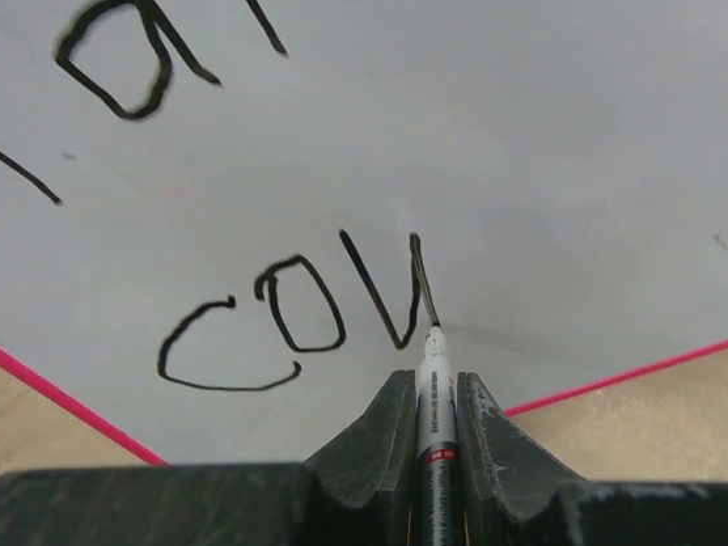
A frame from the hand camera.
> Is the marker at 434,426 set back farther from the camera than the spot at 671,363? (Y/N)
N
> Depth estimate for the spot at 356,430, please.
The camera is 10.1cm from the spot at 356,430.
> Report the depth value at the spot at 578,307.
Close to 20.4cm.
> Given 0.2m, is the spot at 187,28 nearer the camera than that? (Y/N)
Y
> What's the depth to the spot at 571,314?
Roughly 20.7cm.
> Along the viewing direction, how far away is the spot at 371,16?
13.1cm from the camera.
